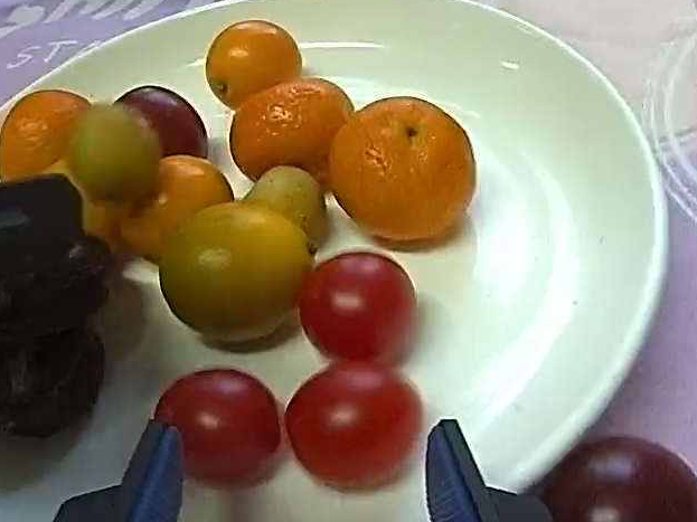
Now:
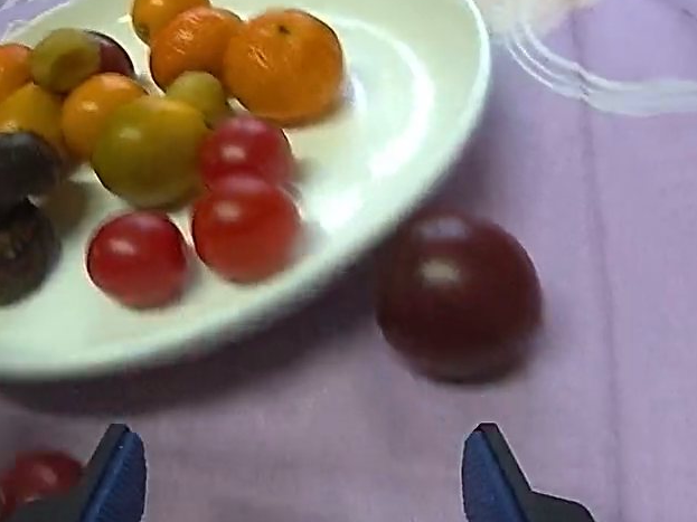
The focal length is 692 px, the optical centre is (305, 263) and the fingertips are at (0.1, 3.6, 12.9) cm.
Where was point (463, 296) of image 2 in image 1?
out of view
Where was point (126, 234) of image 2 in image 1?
[207, 401]
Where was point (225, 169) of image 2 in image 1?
[335, 316]
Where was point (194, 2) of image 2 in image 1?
[287, 64]
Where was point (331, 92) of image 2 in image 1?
[458, 210]
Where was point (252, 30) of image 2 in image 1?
[369, 125]
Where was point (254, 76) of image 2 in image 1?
[371, 188]
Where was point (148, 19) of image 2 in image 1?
[227, 74]
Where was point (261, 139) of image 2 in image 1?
[381, 285]
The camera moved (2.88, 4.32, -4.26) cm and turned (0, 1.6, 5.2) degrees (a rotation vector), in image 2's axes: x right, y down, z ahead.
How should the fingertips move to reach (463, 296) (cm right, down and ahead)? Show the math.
Same point in image 1: out of view, so can't triangulate
Depth: about 15.8 cm
Right of the camera = (x - centre x) * depth / focal length = (463 - 305) * 15.8 / 692 = 3.6 cm
Down from the camera = (y - centre y) * depth / focal length = (296 - 263) * 15.8 / 692 = 0.8 cm
Offset = (right, down, depth) - fingertips = (3.6, 0.8, 15.8) - (0.1, 3.6, 12.9) = (3.5, -2.8, 2.9) cm
If I closed now, would that point be between the fingertips? no
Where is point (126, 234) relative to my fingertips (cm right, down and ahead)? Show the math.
Same point in image 1: (207, 401)
Lens distortion: small
Corrected for the turn = (207, 401) rotated by (0, -1.6, -5.2) degrees = (200, 411)
Shift in y = 411 - 234 = 177 px
Pixels from centre = 411 - 263 = 148 px
Depth = (focal length * move down - pixels from centre * move ahead) / shift = (692 * 4.32 - 148 * (-4.26)) / 177 = (2989.44 - (-630.48)) / 177 = 3619.92 / 177 = 20.5 cm
Right of the camera = (x - centre x) * depth / focal length = (126 - 305) * 20.5 / 692 = -5.3 cm
Down from the camera = (y - centre y) * depth / focal length = (234 - 263) * 20.5 / 692 = -0.9 cm
Offset = (right, down, depth) - fingertips = (-5.3, -0.9, 20.5) - (0.1, 3.6, 12.9) = (-5.4, -4.5, 7.6) cm
If I closed now, would that point be between the fingertips? no
